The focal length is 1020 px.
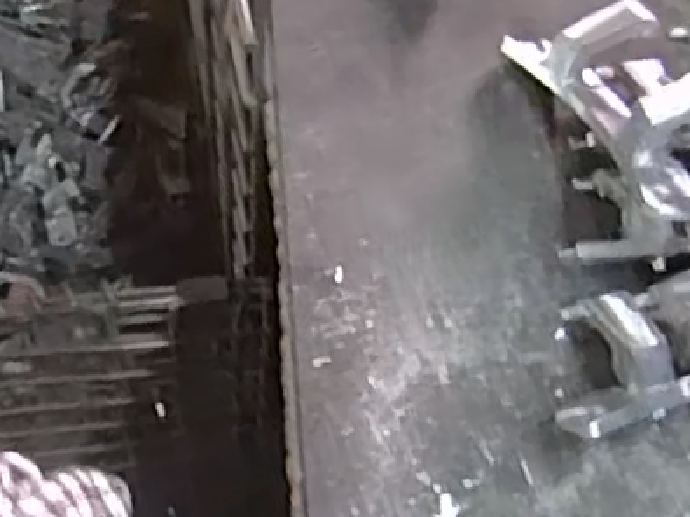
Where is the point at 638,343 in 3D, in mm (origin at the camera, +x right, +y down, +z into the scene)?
(125, 36, 460)

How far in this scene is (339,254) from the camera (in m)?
0.497

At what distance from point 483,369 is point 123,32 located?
79.0 cm

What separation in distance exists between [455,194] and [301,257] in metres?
0.083

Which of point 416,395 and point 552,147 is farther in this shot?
point 552,147

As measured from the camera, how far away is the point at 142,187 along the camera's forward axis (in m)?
1.061

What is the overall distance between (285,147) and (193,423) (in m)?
0.452

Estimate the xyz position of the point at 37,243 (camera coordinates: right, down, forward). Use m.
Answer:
(-0.303, -0.014, 0.981)

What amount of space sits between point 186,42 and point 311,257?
0.697m

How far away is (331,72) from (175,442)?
18.97 inches

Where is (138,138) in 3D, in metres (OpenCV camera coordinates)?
(-0.225, -0.131, 1.093)

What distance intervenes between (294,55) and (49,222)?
21.34 inches

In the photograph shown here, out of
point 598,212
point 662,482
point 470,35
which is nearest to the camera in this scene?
point 662,482

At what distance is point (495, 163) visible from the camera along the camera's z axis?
52.7 centimetres

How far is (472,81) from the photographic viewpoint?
547mm

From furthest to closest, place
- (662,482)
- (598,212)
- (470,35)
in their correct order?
(470,35) > (598,212) > (662,482)

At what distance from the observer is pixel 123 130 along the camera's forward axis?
3.547 ft

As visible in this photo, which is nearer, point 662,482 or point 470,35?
point 662,482

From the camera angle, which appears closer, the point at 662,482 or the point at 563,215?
the point at 662,482

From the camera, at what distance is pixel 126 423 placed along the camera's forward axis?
0.905 meters

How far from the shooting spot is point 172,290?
0.704 m

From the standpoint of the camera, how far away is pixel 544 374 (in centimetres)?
48.0

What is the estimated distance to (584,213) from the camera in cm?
51.5
